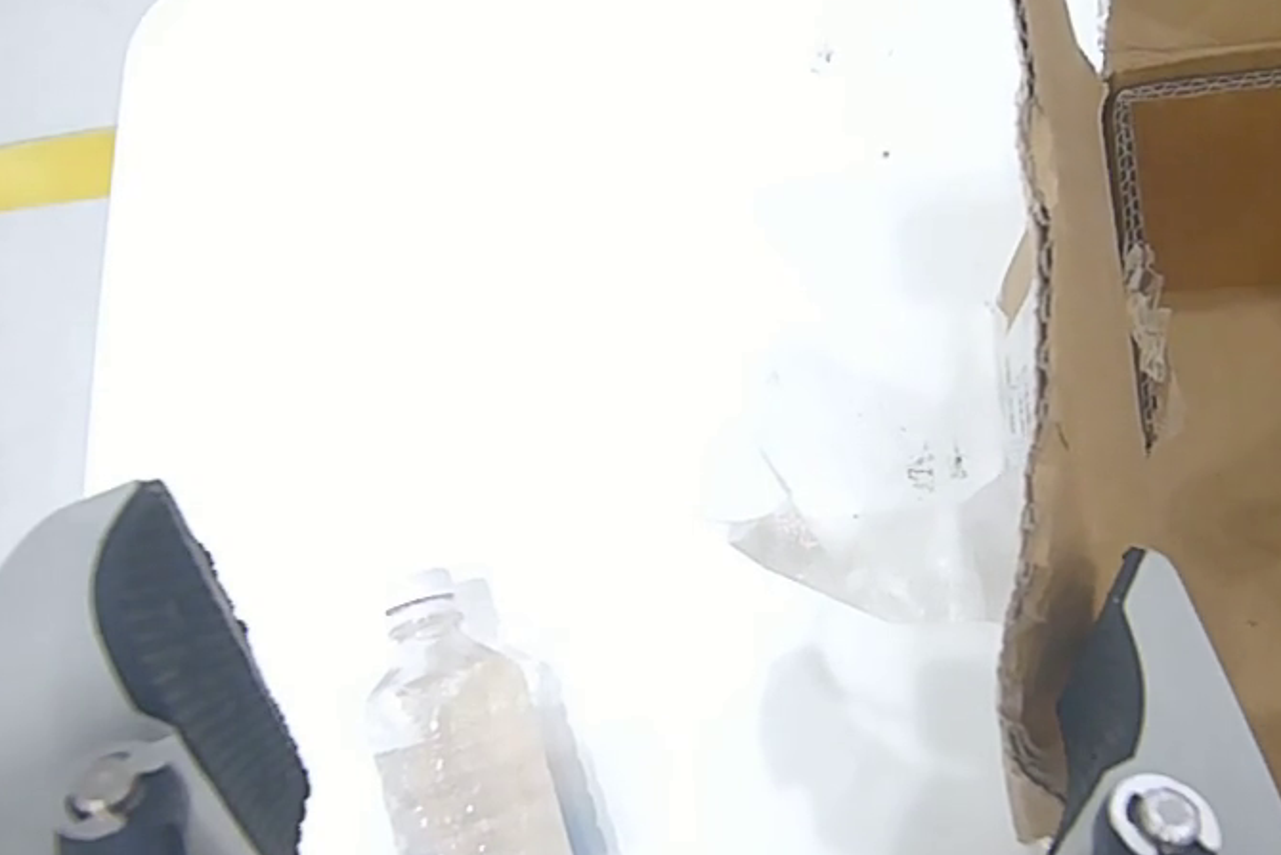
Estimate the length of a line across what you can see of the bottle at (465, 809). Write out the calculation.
Actual size ≈ 6.6 cm
Edge pixels: (393, 829), (554, 785)
Size in the image = √((554 - 393)² + (829 - 785)²) = 167 px
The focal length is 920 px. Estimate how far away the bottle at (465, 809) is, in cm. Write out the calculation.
Distance = focal length × actual size / size in the image = 920 × 6.6 / 167 = 36.4 cm
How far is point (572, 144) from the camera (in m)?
0.426
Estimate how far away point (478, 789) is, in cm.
36.6
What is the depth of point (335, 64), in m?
0.455
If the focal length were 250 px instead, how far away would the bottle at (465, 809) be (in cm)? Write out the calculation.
Distance = focal length × actual size / size in the image = 250 × 6.6 / 167 = 9.9 cm
